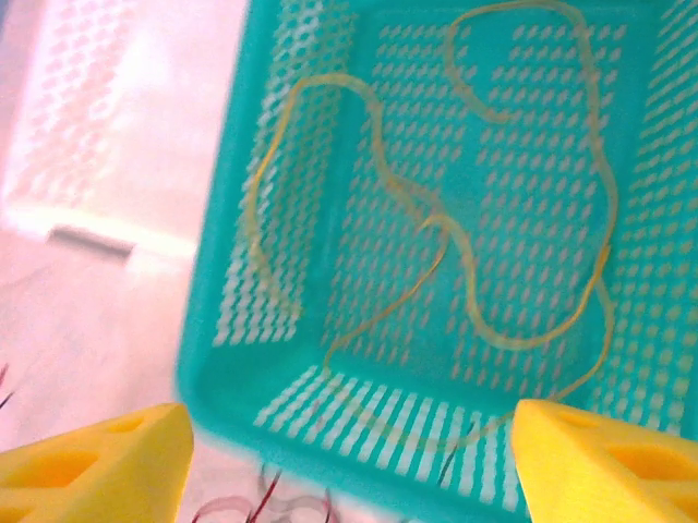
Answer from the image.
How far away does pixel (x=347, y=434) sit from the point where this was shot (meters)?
I'd estimate 0.243 m.
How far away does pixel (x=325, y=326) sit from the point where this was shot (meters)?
I'd estimate 0.325 m.
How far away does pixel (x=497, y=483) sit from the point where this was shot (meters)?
I'd estimate 0.209 m.
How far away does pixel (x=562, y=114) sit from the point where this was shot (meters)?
I'd estimate 0.283 m.
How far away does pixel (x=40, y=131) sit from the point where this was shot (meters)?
I'd estimate 0.349 m.
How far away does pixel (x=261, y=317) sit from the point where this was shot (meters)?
I'd estimate 0.285 m.
